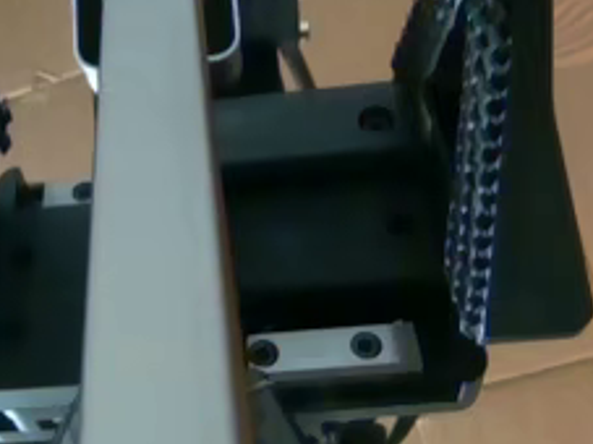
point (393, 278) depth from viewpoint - 0.179 metres
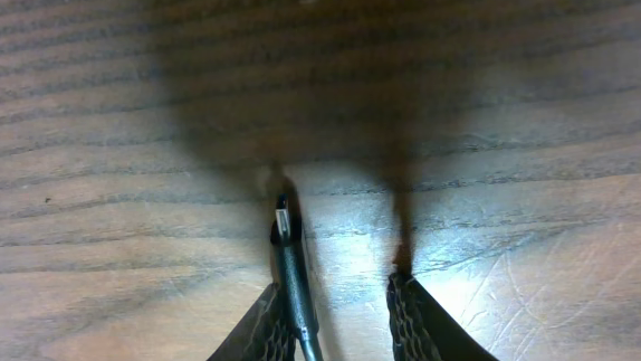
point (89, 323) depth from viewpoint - 0.114 metres
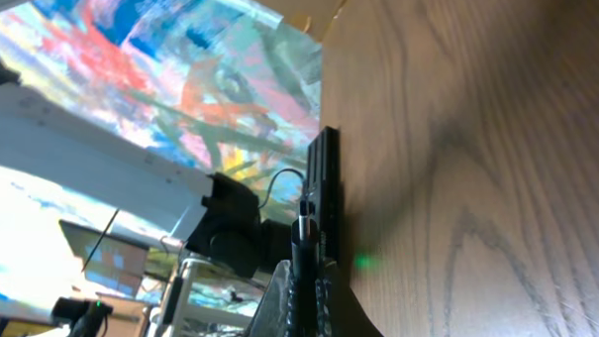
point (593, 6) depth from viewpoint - 0.204 metres
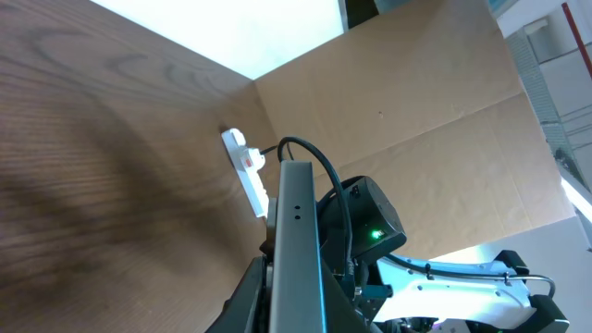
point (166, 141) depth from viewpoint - 0.483 metres
